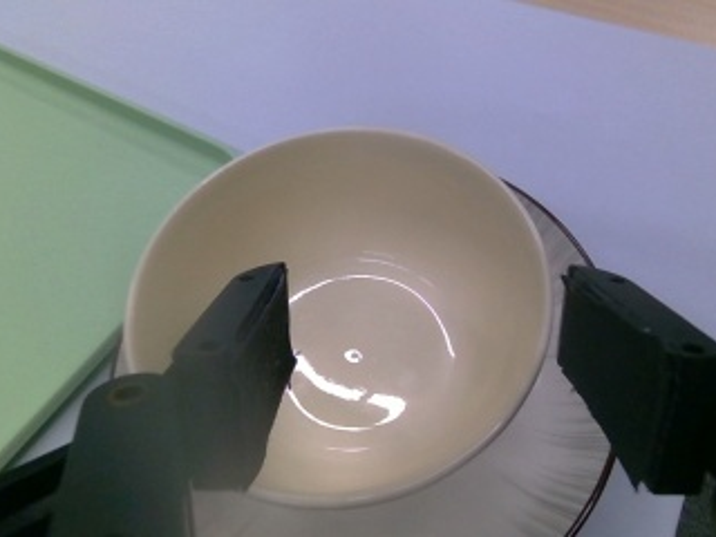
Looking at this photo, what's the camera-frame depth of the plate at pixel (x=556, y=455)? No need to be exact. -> 16 centimetres
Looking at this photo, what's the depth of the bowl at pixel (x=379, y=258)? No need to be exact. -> 19 centimetres
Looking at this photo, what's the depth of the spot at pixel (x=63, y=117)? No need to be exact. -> 31 centimetres
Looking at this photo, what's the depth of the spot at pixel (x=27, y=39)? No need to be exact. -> 37 centimetres
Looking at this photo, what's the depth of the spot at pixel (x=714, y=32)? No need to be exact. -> 33 centimetres
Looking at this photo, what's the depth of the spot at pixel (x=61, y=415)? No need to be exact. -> 20 centimetres
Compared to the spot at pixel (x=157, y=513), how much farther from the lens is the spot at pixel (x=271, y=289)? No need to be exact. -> 4 centimetres
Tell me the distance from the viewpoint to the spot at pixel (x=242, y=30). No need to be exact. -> 34 centimetres
